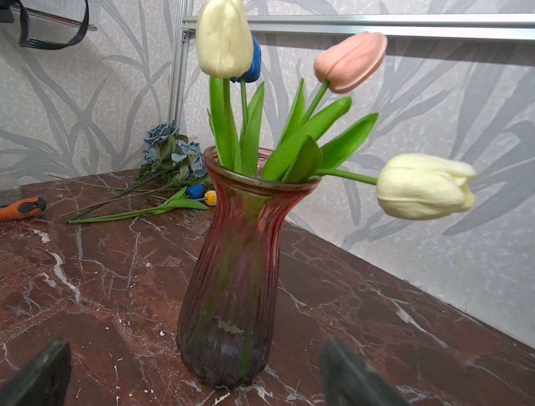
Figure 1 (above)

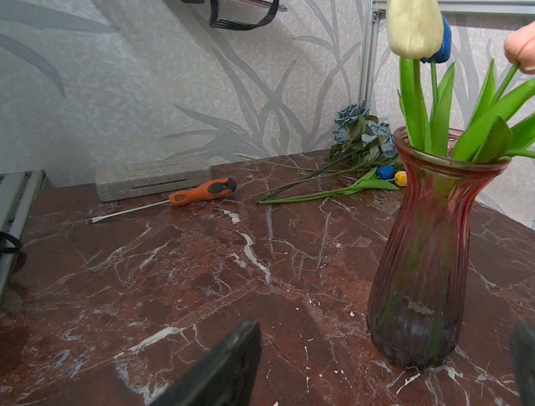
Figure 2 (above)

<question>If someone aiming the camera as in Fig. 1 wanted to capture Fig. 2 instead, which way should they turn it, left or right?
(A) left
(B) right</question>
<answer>A</answer>
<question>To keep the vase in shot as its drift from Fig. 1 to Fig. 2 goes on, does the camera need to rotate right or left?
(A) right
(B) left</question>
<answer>A</answer>
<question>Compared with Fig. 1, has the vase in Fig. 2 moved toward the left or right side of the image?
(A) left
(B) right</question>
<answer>B</answer>
